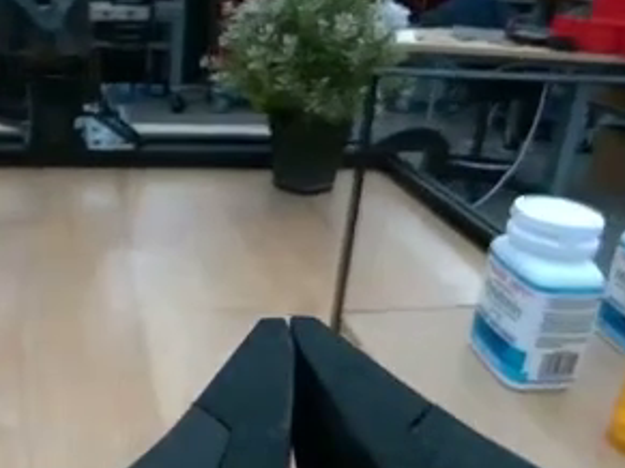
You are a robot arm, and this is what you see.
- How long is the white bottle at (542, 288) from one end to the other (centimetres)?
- Roughly 9.0 centimetres.
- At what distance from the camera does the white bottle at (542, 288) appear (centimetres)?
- Roughly 30.6 centimetres.
